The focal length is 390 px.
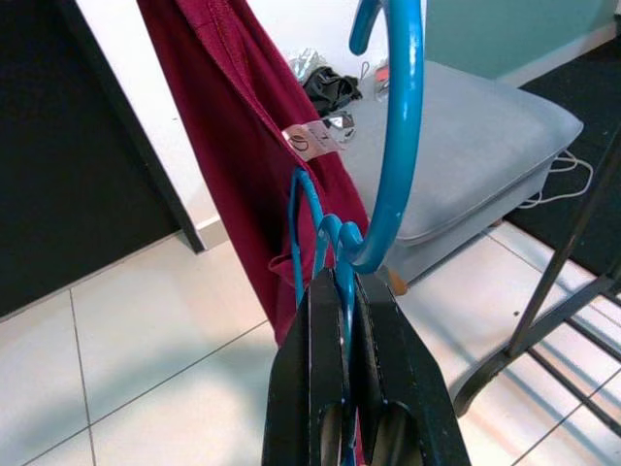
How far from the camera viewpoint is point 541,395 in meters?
0.813

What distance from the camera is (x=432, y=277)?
1062mm

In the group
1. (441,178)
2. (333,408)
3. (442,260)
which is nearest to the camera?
(333,408)

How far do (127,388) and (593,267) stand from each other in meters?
1.218

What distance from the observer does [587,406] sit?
677 millimetres

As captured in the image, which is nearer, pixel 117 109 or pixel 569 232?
pixel 569 232

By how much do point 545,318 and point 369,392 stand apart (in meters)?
0.849

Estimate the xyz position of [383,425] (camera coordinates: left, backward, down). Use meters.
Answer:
(-0.012, -0.064, 0.033)

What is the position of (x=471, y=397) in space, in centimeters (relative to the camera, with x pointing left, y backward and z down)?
(-29.9, -74.0, 32.1)

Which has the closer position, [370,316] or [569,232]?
[370,316]

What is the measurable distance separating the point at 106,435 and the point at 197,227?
0.588 m

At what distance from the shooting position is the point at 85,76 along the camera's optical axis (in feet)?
2.997

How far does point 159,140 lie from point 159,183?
13.0cm

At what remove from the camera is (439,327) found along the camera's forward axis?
953 millimetres

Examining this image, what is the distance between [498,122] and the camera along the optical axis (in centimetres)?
87.7

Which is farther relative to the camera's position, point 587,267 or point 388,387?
point 587,267

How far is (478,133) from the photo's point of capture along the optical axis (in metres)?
0.863

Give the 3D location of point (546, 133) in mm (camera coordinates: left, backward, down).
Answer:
(-508, -850, -205)

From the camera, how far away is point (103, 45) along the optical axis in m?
0.841

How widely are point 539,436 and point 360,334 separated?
900mm

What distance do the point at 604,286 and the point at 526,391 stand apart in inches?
10.81

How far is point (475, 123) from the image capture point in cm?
88.5

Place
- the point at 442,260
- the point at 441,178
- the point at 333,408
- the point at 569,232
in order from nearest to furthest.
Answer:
1. the point at 333,408
2. the point at 569,232
3. the point at 441,178
4. the point at 442,260
